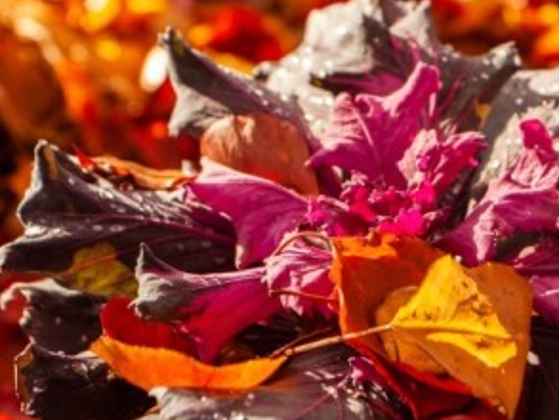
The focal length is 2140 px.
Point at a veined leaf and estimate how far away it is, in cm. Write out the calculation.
Pixel: (437, 314)
Opposite edges: (336, 258), (525, 361)
Span in pixels = √((525 - 336)² + (361 - 258)²) = 215 px
Physical span ≈ 6.9 cm
Distance = focal length × physical span / span in pixels = 2140 × 6.9 / 215 = 68.7 cm
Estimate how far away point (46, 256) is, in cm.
75.1
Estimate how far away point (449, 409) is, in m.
0.71
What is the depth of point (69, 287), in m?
0.77
